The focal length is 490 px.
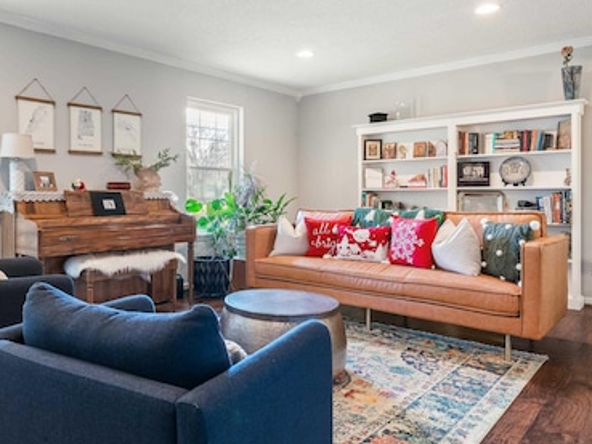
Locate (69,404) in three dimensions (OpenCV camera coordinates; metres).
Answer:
(-0.55, 0.44, 1.15)

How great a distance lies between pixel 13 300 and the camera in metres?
2.06

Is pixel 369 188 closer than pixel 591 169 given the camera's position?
No

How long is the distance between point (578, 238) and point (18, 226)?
15.2 ft

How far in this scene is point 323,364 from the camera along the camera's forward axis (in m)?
1.56

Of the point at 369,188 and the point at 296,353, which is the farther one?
the point at 369,188

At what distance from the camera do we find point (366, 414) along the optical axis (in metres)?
2.42

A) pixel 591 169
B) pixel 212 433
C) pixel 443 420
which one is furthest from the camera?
pixel 591 169

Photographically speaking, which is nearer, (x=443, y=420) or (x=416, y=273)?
(x=443, y=420)

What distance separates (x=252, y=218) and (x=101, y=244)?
186 centimetres

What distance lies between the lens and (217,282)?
189 inches

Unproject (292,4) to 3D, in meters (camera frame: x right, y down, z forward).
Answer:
(-0.03, -1.57, 3.49)

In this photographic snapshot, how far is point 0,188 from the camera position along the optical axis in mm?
3500

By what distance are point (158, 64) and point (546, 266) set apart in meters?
3.66

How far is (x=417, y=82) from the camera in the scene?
18.4ft

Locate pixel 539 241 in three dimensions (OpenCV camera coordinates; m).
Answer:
(1.45, 0.11, 3.24)

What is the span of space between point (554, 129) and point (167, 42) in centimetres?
363

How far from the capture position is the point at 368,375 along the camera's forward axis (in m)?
2.91

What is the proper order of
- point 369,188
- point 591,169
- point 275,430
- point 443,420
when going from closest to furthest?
point 275,430, point 443,420, point 591,169, point 369,188

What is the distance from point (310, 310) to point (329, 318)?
0.38 ft

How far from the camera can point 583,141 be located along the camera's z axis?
15.7ft

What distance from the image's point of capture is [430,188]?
5.44 meters

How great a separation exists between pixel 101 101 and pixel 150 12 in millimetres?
1050
